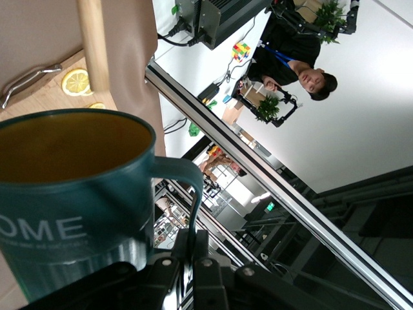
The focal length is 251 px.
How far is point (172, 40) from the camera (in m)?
0.673
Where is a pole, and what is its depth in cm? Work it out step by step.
Location: (94, 46)
Edges: (83, 47), (105, 44)
Size in pixels = √((105 - 83)² + (47 - 44)²) = 22 px
Actual size ≈ 1.3 cm
Depth = focal length · actual size / size in pixels = 251 · 1.3 / 22 = 14.8 cm
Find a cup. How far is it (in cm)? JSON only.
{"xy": [71, 213], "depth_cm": 9.5}
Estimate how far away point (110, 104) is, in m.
0.613
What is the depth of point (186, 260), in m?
0.134
